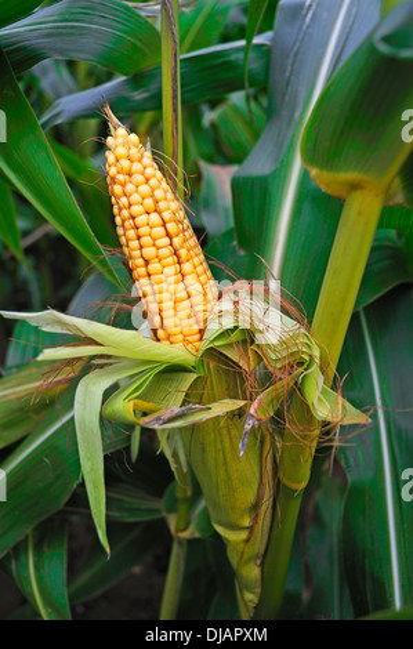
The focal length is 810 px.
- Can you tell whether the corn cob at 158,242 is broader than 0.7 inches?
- yes
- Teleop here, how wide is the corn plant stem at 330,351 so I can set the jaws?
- 0.8 inches
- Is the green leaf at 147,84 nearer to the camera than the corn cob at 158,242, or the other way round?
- the corn cob
